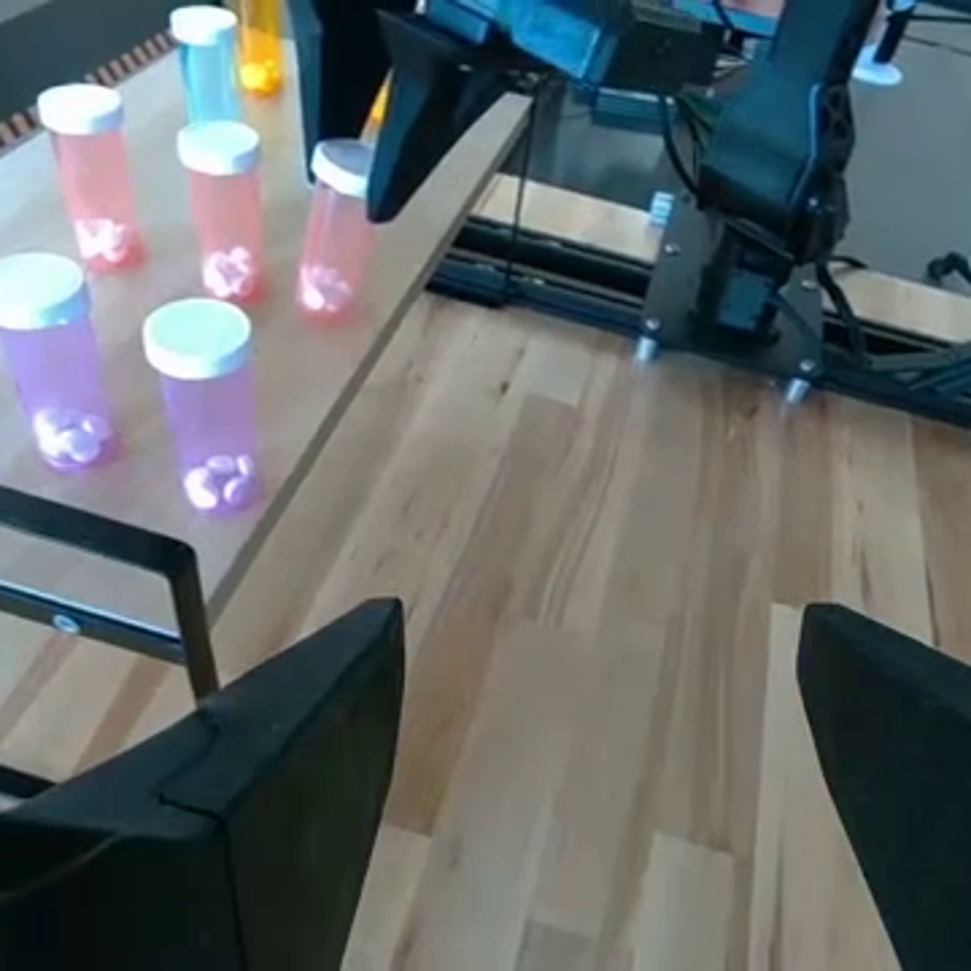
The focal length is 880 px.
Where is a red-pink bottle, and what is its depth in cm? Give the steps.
Pixel: (333, 241)
Endpoints: (327, 318), (349, 138)
Size in pixels = √((349 - 327)² + (318 - 138)²) = 181 px
Actual size ≈ 6.6 cm
Depth = focal length · actual size / size in pixels = 880 · 6.6 / 181 = 32.1 cm
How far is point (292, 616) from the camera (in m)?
0.418
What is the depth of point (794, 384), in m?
0.591
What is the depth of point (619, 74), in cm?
30.6
